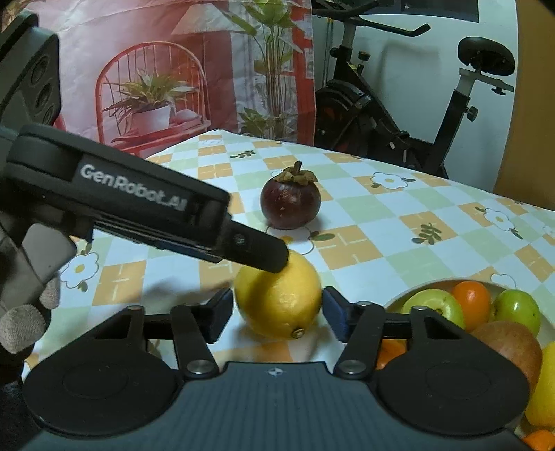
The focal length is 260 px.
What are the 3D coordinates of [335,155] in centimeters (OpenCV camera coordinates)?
(10.5, -12.8, 42.9)

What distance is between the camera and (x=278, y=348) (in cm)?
15.6

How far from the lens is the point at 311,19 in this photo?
833 millimetres

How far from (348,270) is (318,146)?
1.160 metres

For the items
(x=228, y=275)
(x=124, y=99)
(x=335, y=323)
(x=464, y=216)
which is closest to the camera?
(x=335, y=323)

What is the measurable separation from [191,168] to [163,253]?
0.214 m

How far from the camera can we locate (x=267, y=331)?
125 millimetres

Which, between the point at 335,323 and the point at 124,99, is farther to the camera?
the point at 124,99

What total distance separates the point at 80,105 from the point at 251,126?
0.666 metres

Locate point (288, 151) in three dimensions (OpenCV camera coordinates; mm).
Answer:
(25, -140, 450)

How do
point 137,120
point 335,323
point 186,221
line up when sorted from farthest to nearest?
1. point 137,120
2. point 335,323
3. point 186,221

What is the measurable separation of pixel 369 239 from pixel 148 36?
88.8 centimetres

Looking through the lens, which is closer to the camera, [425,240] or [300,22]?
[425,240]

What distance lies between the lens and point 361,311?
0.095 metres

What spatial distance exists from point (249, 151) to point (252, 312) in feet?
1.249

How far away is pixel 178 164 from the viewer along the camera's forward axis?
42.7 centimetres

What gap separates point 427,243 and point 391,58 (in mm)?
1226

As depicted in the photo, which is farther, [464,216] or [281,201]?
[464,216]

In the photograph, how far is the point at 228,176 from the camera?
0.372 meters

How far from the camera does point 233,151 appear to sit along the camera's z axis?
18.31 inches

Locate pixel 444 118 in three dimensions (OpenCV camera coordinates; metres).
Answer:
(0.584, -0.378, 0.689)

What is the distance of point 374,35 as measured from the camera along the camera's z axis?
98.7 centimetres

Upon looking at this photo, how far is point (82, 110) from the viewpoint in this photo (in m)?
0.603
